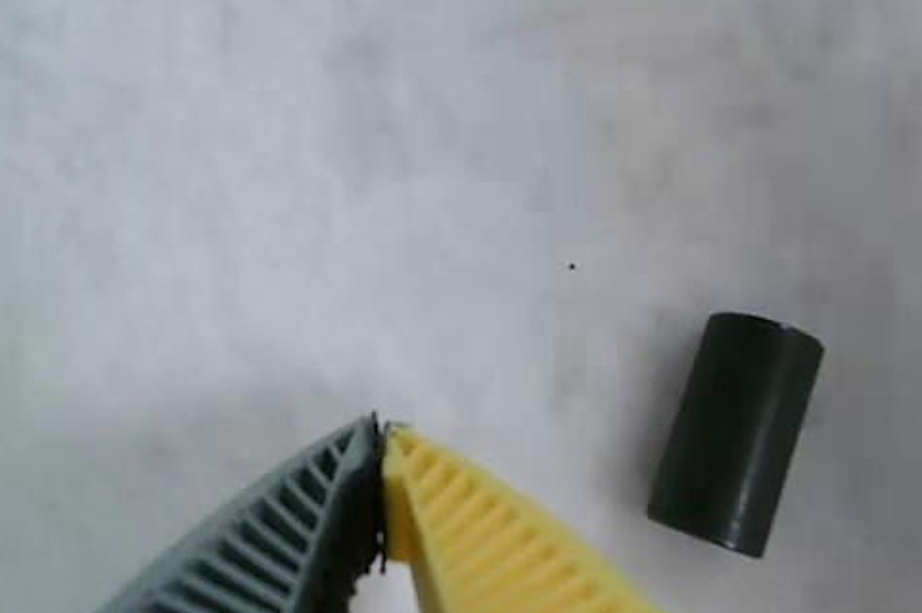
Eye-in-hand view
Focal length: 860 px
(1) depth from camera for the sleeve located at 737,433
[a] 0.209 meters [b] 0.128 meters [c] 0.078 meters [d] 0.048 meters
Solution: b
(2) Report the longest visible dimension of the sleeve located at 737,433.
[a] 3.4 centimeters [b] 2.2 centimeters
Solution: a
